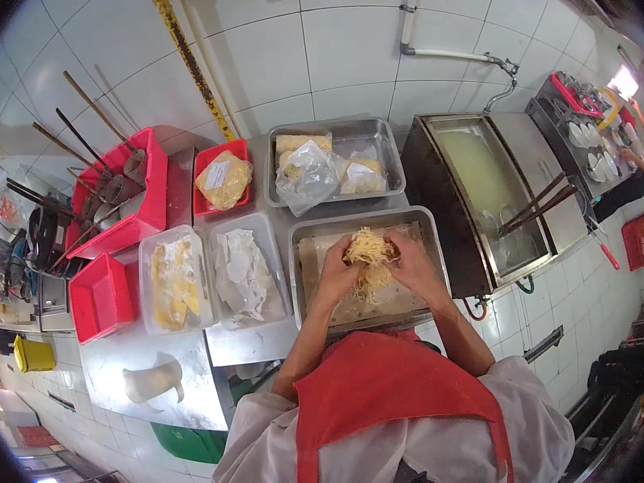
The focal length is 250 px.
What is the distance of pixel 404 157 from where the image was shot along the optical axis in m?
0.921

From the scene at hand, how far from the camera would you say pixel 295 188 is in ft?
1.911

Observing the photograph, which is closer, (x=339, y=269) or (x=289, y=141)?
(x=339, y=269)

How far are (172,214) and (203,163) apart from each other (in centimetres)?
18.5

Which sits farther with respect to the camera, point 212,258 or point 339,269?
point 212,258

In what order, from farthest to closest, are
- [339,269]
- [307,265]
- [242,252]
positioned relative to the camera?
[307,265]
[242,252]
[339,269]

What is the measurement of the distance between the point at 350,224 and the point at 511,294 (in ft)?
4.463

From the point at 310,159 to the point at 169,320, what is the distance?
0.513m

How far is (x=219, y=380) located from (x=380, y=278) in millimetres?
504

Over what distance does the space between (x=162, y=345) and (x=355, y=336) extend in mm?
536

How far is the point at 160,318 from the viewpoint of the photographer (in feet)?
1.596

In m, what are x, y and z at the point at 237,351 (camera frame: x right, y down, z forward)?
(-0.209, 0.273, 0.548)

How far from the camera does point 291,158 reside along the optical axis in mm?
618

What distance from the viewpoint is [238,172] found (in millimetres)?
595

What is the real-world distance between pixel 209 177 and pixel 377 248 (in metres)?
0.486

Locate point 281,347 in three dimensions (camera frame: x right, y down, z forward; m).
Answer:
(-0.097, 0.251, 0.543)

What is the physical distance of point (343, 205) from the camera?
622mm

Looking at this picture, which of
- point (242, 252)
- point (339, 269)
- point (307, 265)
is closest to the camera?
point (339, 269)

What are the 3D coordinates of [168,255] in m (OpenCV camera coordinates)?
(-0.387, 0.037, 0.536)

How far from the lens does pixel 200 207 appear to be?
0.645 meters

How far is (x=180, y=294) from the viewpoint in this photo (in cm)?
50.6

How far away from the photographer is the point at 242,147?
0.669m
